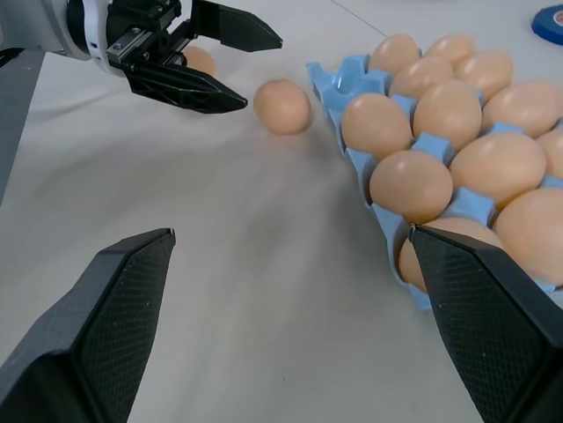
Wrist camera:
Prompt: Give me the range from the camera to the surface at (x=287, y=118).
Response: 26.8 cm

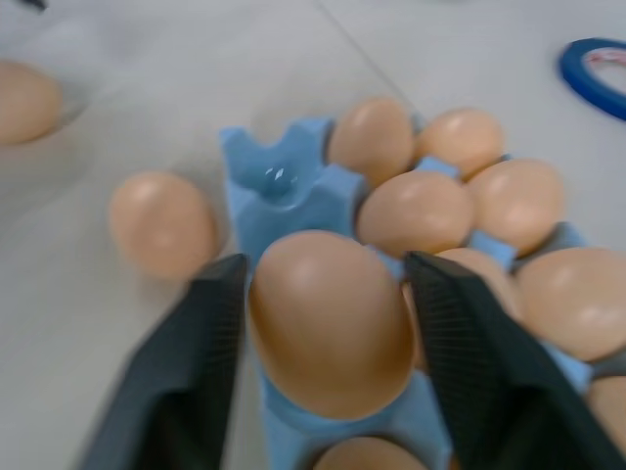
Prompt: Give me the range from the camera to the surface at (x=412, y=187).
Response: 15.8 cm

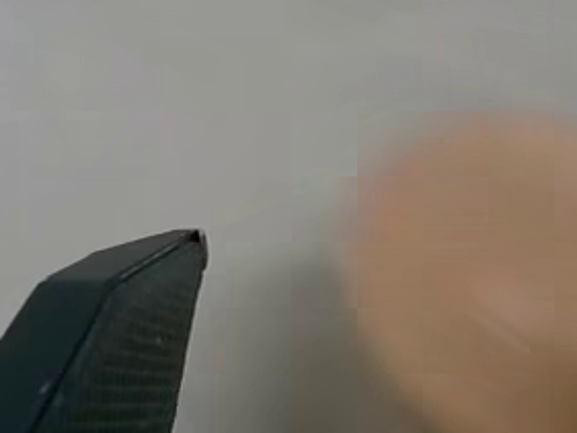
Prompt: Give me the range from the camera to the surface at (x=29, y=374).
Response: 6.8 cm

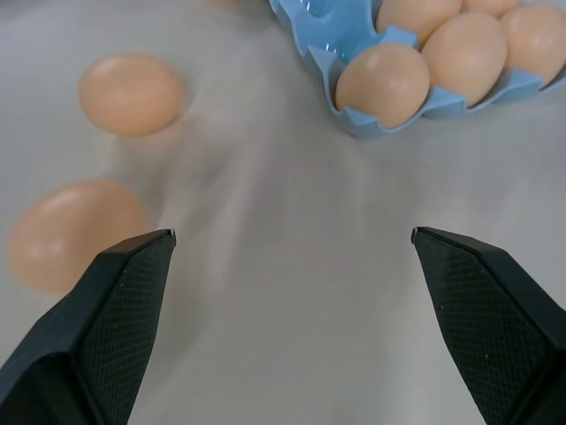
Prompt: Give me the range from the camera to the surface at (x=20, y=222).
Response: 11.7 cm

